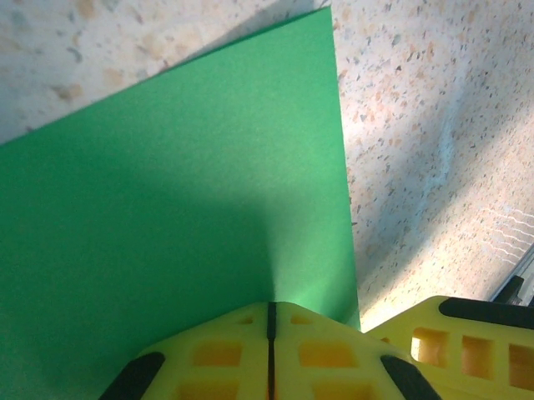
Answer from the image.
[INFO] tool-frame planar fingertip move to the green sheet at (182, 202) (centimetres; count right and up as positive): (-1.7, +4.4)
